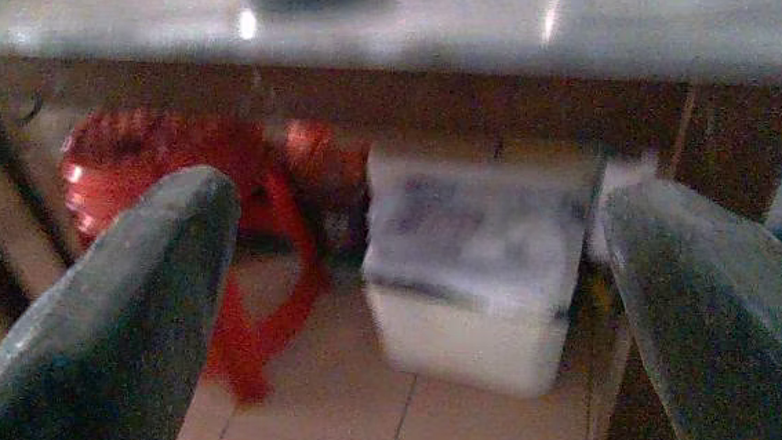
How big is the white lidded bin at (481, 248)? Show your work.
Physical size ≈ 38.6 cm
Edges: (474, 384), (486, 161)
Size in the image = √((486 - 474)² + (384 - 161)²) = 223 px
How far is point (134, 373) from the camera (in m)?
0.064
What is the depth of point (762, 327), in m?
0.062
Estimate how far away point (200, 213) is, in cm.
8.3
